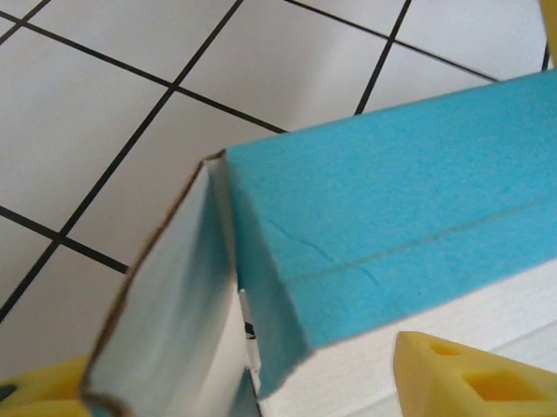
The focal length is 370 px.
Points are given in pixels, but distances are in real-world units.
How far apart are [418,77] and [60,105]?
0.676ft

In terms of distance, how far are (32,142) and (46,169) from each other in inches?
0.72

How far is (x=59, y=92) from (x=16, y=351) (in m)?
0.132

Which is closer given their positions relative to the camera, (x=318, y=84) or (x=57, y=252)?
(x=57, y=252)

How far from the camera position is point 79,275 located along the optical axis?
0.162m

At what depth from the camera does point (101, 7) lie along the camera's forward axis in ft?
0.752

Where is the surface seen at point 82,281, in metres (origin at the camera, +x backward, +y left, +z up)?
(-0.160, 0.085, -0.032)

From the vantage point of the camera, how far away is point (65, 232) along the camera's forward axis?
169 millimetres

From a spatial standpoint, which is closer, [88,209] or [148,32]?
[88,209]

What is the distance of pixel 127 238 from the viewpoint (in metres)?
0.170

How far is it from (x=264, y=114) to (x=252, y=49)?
0.162 ft

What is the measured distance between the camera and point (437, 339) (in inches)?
3.29

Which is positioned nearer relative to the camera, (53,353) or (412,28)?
(53,353)

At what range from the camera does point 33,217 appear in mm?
171

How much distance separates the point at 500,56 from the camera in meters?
0.241

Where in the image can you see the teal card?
(408, 194)

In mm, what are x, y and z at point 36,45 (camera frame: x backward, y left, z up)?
(-212, 138, 93)

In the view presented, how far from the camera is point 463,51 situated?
0.789 feet
